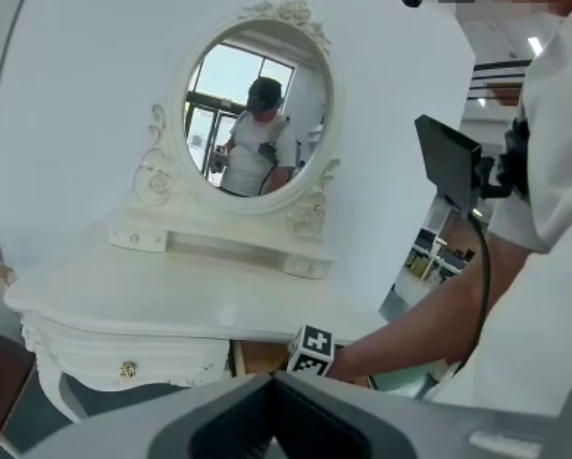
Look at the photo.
Identify the one closer to the camera: the spot at 115,134 or the spot at 294,364.
=> The spot at 294,364.
quick q: the spot at 121,196 under 32 cm from the cam?
=> No.
How far from the camera would you say the spot at 202,214 is?
=> 71.4 cm.
Tell me the distance from the viewpoint to the spot at 406,139.
=> 89.4 cm.
Is the spot at 337,236 out past 70 cm from the camera?
=> Yes.
What's the camera depth reading for the spot at 87,283?
=> 37.4 cm.
